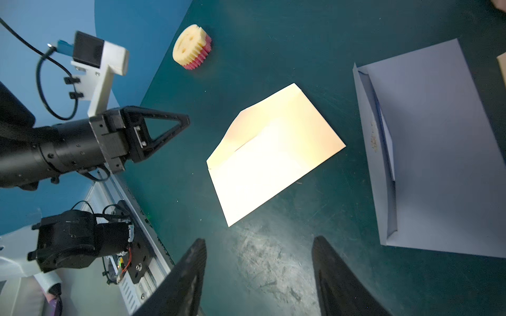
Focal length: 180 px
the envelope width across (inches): 8.7
